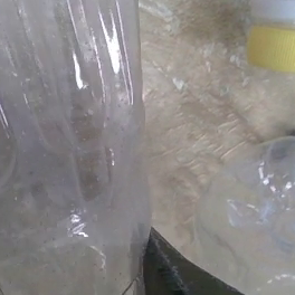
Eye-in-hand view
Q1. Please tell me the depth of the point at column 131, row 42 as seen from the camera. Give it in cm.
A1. 15.2 cm

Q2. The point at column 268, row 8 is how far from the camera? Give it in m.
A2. 0.130 m

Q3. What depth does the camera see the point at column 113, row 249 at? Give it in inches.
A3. 5.5 in

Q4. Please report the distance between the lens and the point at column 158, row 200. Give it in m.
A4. 0.179 m

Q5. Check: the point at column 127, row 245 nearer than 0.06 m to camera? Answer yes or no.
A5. no

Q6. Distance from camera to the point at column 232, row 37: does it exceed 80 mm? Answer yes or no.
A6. yes

